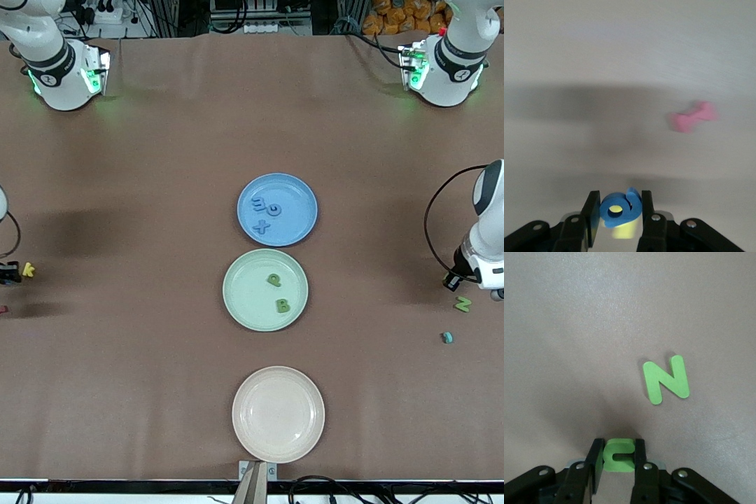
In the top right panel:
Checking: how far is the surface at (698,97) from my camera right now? I'd say 15.7 centimeters.
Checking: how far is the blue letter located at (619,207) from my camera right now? I'd say 15.2 centimeters.
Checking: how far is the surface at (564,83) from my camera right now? I'd say 16.0 centimeters.
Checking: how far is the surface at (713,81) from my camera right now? I'd say 15.4 centimeters.
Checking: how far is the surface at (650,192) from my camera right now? I'd say 14.9 centimeters.
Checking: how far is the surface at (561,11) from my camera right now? I'd say 15.0 centimeters.
